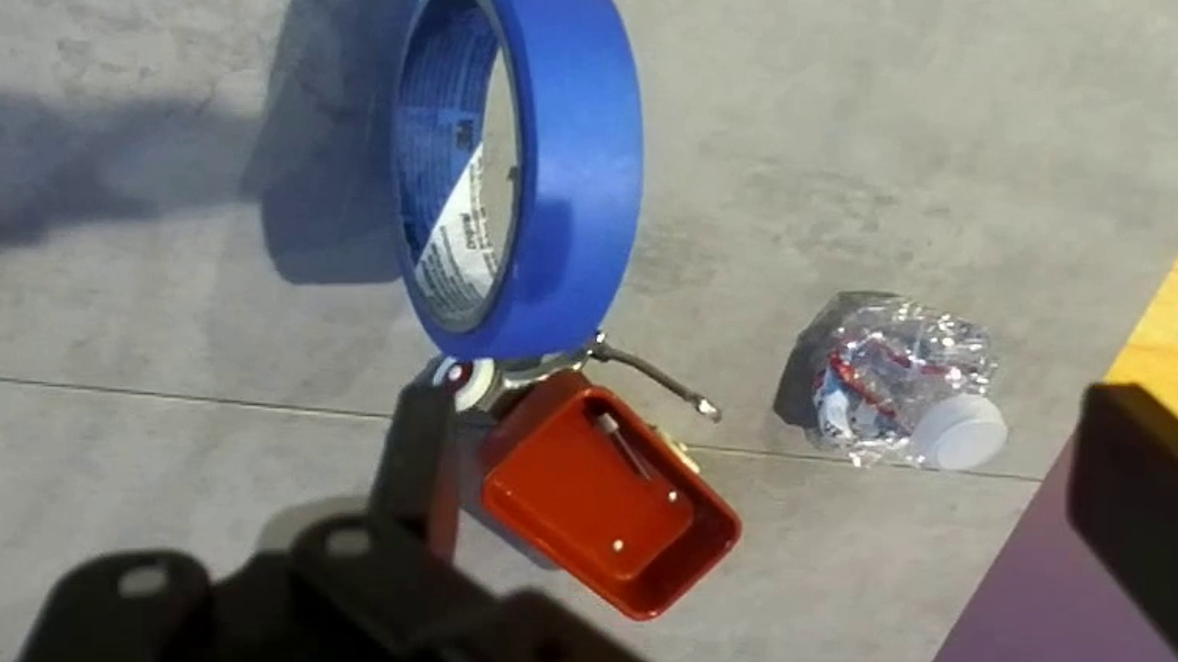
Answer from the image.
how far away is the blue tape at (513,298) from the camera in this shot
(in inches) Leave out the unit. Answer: 9.5
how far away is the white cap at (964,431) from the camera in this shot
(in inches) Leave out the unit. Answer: 14.8
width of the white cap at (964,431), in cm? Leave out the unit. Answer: 2.7
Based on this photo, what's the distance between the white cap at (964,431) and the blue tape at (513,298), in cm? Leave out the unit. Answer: 20.1
